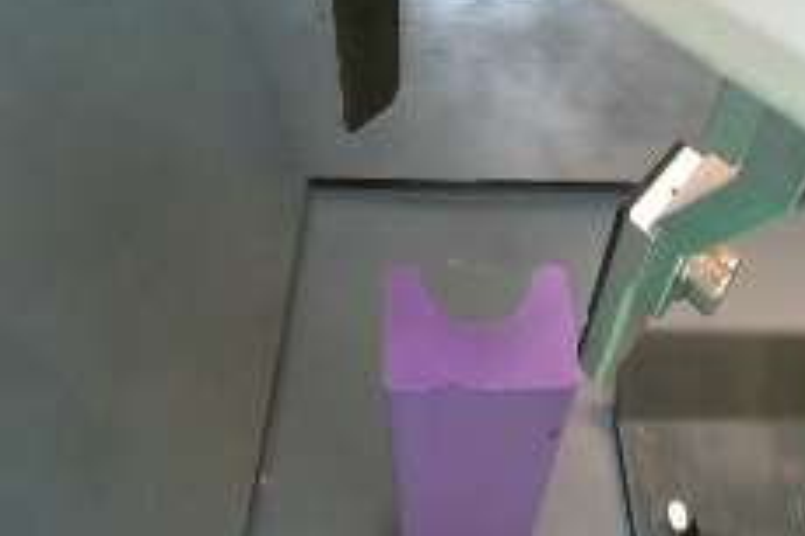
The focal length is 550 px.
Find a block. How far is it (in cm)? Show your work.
Location: (477, 415)
Opposite edges: (393, 429), (561, 429)
Apparent size = 561 - 393 = 168 px
Physical size ~ 5.4 cm
Depth = focal length * physical size / apparent size = 550 * 5.4 / 168 = 17.7 cm
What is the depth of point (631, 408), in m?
0.316
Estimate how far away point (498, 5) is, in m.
0.388
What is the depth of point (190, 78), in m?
0.342
